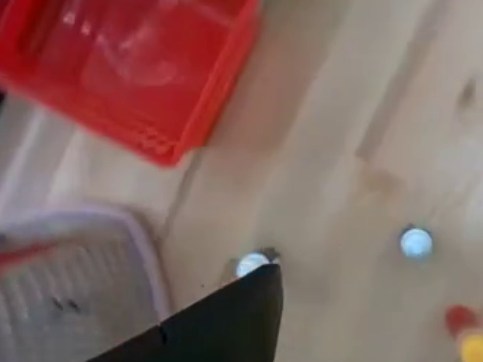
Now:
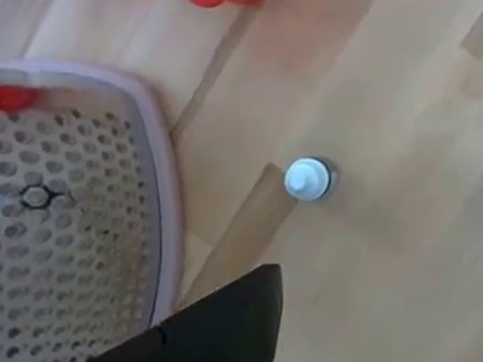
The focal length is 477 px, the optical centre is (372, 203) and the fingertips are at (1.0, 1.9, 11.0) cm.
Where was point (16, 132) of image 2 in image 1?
[41, 268]
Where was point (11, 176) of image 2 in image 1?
[38, 298]
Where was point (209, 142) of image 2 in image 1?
[184, 246]
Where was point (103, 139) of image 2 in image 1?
[105, 259]
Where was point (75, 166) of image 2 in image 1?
[86, 281]
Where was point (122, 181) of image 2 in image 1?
[122, 285]
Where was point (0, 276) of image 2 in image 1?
out of view
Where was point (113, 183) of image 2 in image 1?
[116, 288]
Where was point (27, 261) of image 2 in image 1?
[54, 356]
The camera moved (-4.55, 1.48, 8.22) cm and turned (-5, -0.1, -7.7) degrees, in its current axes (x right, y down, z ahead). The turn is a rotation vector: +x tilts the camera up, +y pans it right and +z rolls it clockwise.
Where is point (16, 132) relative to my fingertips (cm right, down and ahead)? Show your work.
In image 1: (41, 268)
Lens distortion: small
Corrected for the turn = (41, 268) rotated by (5, 0.1, 7.7) degrees = (41, 182)
Parallax in y = 182 - 132 = 50 px
Pixels from centre = 182 - 203 = -21 px
Depth = (focal length × move down - pixels from centre × move ahead) / parallax = (477 × 1.48 - (-21) × 8.22) / 50 = (705.96 - (-172.62)) / 50 = 878.58 / 50 = 17.6 cm
Right of the camera ≈ -13.3 cm
Down from the camera ≈ -2.7 cm
Offset = (right, down, depth) - fingertips = (-13.3, -2.7, 17.6) - (1.0, 1.9, 11.0) = (-14.3, -4.6, 6.6) cm
Would closing now pinch that exact spot? no
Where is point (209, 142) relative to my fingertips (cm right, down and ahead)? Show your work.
In image 1: (184, 246)
Lens distortion: small
Corrected for the turn = (184, 246) rotated by (5, 0.1, 7.7) degrees = (184, 179)
Parallax in y = 179 - 142 = 37 px
Pixels from centre = 179 - 203 = -24 px
Depth = (focal length × move down - pixels from centre × move ahead) / parallax = (477 × 1.48 - (-24) × 8.22) / 37 = (705.96 - (-197.28)) / 37 = 903.24 / 37 = 24.4 cm
Right of the camera = (x - centre x) × depth / focal length = (209 - 372) × 24.4 / 477 = -8.3 cm
Down from the camera = (y - centre y) × depth / focal length = (142 - 203) × 24.4 / 477 = -3.1 cm
Offset = (right, down, depth) - fingertips = (-8.3, -3.1, 24.4) - (1.0, 1.9, 11.0) = (-9.3, -5.0, 13.4) cm
Would closing now pinch that exact spot? no
